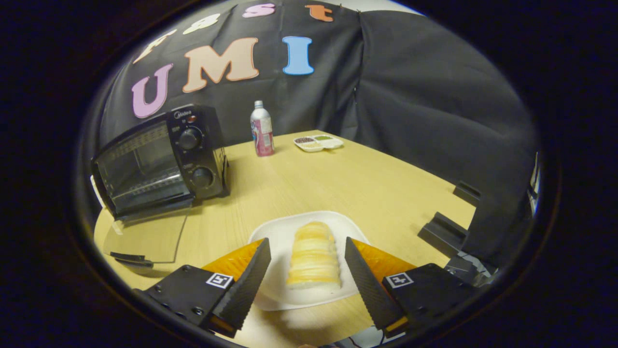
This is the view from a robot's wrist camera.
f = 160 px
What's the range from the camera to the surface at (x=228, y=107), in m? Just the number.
0.543

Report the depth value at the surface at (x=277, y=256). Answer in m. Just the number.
0.162

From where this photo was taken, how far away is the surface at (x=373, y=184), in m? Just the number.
0.302

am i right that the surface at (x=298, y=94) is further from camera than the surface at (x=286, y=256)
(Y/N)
Y

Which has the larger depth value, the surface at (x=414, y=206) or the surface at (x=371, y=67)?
surface at (x=371, y=67)

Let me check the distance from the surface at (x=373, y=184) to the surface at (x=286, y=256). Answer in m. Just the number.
0.227

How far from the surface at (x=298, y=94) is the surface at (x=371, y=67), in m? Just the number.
0.449

